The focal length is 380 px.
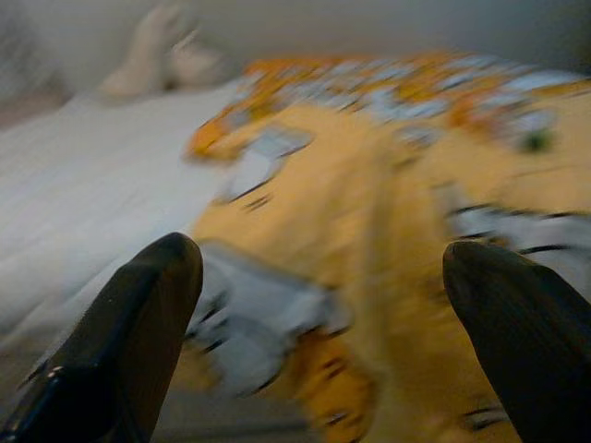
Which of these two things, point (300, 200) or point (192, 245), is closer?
point (192, 245)

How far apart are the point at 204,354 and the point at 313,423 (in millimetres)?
157

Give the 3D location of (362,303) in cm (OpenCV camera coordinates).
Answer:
(7.4, 9.5, 41.9)

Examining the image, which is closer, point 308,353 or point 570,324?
point 570,324

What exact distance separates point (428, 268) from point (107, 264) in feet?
1.31

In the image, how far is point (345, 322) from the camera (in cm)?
42.6

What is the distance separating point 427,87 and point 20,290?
2.989 ft

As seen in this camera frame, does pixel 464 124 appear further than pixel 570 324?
Yes

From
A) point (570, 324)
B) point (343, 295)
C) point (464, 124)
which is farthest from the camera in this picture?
point (464, 124)

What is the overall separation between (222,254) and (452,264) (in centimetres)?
37.9

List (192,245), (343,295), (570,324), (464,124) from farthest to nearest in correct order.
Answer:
(464,124)
(343,295)
(192,245)
(570,324)

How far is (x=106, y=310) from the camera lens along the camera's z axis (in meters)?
0.07

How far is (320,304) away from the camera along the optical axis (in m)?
0.44

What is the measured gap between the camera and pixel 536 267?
7.7 cm

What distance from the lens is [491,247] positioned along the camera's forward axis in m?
0.09

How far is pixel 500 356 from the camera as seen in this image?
0.08m

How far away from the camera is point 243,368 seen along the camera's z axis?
0.46 metres

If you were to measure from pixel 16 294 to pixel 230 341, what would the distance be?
0.29 m

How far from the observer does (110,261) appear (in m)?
0.49

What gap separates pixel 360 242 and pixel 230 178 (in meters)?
0.22

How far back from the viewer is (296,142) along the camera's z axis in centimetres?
54.7

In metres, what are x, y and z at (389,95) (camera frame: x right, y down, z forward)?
(0.222, -0.292, 0.896)

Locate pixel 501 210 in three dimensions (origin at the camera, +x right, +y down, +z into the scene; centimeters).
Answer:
(24.6, -0.8, 44.8)
